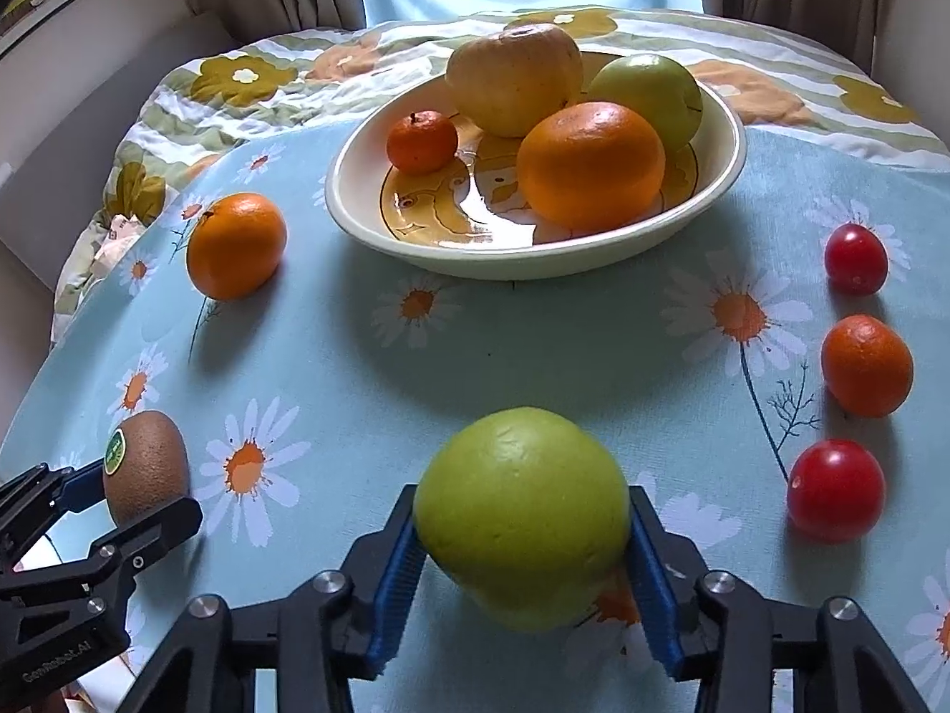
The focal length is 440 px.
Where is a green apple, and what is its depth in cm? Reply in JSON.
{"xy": [520, 510], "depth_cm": 8.4}
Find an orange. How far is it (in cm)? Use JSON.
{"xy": [592, 164], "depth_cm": 13.5}
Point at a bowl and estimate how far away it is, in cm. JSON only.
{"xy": [461, 219], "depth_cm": 18.9}
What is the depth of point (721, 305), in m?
0.155
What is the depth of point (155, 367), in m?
0.197
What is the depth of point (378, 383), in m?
0.162
